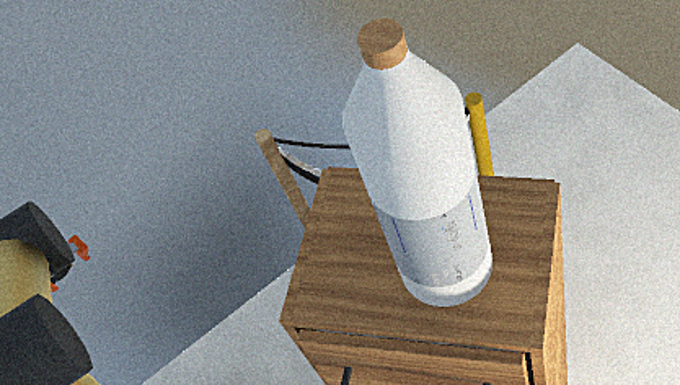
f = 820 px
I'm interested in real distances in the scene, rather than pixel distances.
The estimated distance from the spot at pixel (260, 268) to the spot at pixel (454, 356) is 167cm.
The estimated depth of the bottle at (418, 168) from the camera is 57cm.
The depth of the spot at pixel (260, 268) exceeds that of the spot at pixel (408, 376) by 157cm.
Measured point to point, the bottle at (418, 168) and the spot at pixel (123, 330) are 196cm apart.
